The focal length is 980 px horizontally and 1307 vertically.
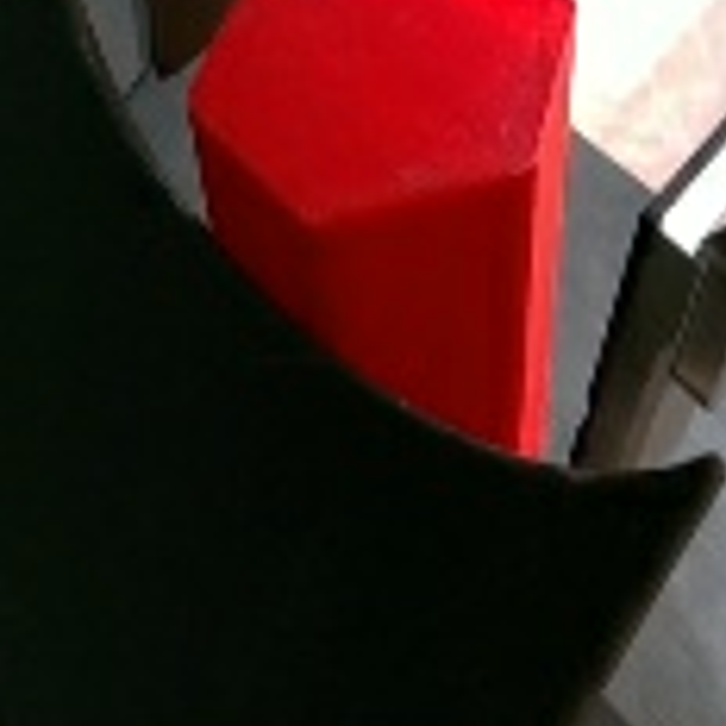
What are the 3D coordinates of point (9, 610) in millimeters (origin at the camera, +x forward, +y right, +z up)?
(130, -48, -25)

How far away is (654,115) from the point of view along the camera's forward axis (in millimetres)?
578

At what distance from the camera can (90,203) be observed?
0.437 feet

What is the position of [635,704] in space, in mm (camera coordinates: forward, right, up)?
(316, 87, -83)

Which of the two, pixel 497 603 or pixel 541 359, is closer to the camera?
pixel 497 603

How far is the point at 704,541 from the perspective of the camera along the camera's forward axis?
1.165 feet

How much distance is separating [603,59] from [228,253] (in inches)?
20.35

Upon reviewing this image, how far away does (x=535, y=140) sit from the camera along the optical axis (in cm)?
11.7

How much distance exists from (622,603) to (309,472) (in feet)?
0.119

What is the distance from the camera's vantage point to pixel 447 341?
0.411ft

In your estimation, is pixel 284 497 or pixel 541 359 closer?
pixel 284 497

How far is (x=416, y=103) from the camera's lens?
0.122 metres

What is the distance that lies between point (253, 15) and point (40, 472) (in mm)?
55

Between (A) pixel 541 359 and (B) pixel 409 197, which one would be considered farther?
(A) pixel 541 359

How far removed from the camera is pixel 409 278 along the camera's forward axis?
118 mm

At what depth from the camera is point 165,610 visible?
0.119 m

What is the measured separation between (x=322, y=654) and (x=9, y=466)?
5.3 centimetres

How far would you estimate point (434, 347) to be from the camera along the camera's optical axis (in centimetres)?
12.6

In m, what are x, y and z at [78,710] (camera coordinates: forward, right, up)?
(0.122, -0.036, -0.033)

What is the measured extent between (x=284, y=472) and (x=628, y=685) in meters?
0.237

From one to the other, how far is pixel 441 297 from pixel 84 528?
5.1 centimetres
